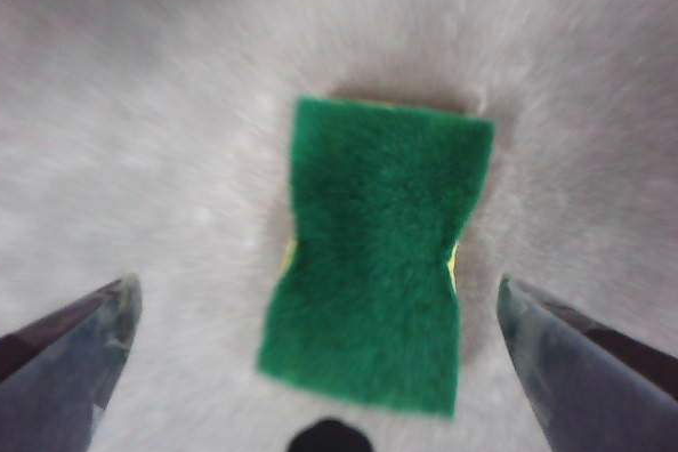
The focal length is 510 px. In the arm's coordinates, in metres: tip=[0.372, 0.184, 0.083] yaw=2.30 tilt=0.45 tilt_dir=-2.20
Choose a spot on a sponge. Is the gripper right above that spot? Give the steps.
Sponge: pixel (376, 248)
Where the gripper would land: (332, 274)
Gap right in the picture ≈ 0.014 m
Gap up in the picture ≈ 0.009 m
Picture right, in the arm's axes = (cos(yaw), sin(yaw)) = (cos(2.30), sin(2.30)) = (-0.666, 0.746)
Picture up, in the arm's axes = (-sin(yaw), cos(yaw)) = (-0.746, -0.666)
Move = gap right × picture right + gap up × picture up = 0.014 × (-0.666, 0.746) + 0.009 × (-0.746, -0.666) = (-0.016, 0.004) m
Goal = tip + move = (0.372, 0.184) + (-0.016, 0.004) = (0.356, 0.188) m
Distance to move = √((-0.016)² + 0.004²) = 0.016 m
Lined up (within 0.02 m)? 0.016 < 0.02, so yes
